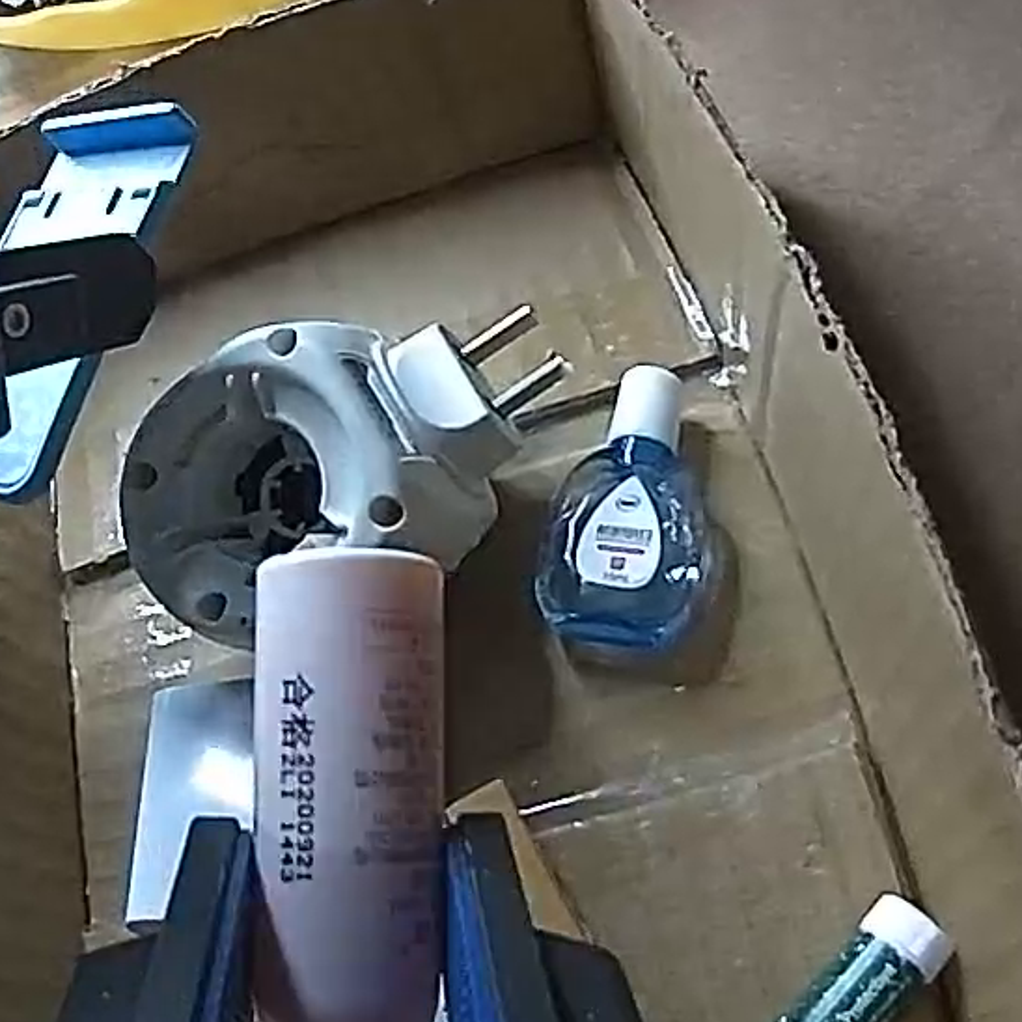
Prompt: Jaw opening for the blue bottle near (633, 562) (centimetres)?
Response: 3.2cm

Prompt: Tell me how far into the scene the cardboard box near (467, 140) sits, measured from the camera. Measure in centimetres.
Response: 26.8cm

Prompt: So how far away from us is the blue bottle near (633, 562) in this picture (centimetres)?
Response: 20.1cm

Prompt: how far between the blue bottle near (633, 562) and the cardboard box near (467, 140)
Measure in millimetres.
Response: 124mm

